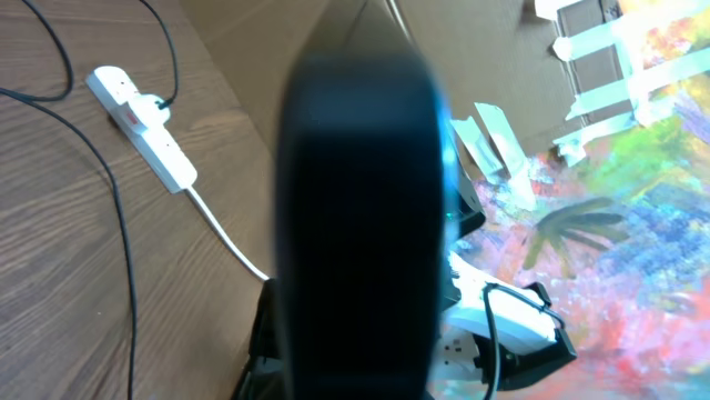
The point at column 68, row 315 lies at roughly 380 millimeters from the camera.
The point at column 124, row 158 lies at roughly 526 millimeters from the camera.
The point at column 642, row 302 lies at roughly 1102 millimeters from the camera.
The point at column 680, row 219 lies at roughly 976 millimeters from the camera.
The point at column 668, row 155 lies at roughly 901 millimeters from the camera.
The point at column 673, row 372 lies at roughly 1200 millimeters from the camera.
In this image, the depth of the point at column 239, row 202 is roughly 749 millimeters.
